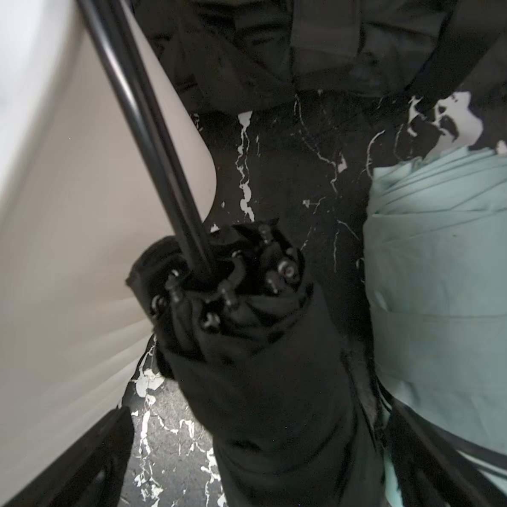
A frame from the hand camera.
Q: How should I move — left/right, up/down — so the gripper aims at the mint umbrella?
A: right: 7.7 cm / up: 1.9 cm
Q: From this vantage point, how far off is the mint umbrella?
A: 11.6 cm
